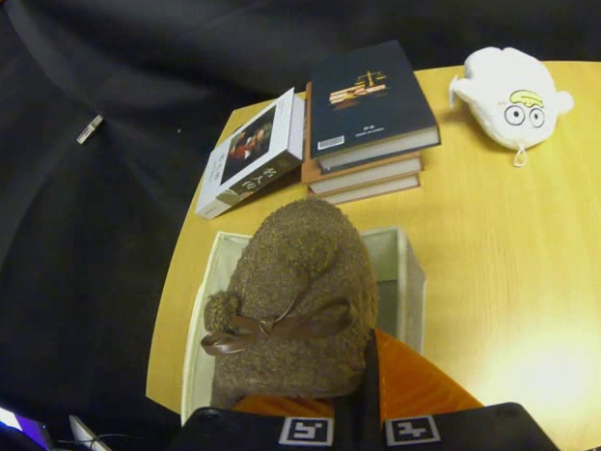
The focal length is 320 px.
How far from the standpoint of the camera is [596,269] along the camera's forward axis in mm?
256

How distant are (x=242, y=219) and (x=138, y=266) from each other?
49.3cm

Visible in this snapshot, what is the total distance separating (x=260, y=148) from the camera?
0.480 metres

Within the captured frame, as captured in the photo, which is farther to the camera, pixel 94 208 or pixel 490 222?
pixel 94 208

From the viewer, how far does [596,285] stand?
249mm

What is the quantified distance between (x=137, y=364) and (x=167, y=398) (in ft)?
1.086

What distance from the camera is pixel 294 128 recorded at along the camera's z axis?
1.497 feet

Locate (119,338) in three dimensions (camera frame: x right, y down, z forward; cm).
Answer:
(-52.3, 36.1, 72.6)

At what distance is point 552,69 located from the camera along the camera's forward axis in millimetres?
409

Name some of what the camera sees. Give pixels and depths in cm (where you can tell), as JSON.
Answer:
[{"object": "open storage box", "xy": [409, 271]}, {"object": "white plush toy", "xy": [513, 99], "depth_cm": 32.0}, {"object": "worktop", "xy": [554, 233], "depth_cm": 30.7}]

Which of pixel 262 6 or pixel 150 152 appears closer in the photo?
pixel 262 6

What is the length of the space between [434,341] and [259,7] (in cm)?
75.0

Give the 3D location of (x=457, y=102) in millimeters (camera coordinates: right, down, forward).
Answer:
(270, -249, 469)

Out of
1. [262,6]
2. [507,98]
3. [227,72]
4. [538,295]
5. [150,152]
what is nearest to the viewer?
[538,295]

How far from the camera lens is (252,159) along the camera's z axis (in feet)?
1.593

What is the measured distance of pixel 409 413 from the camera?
0.238 ft

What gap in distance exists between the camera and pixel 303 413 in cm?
8.0

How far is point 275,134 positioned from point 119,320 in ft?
2.366
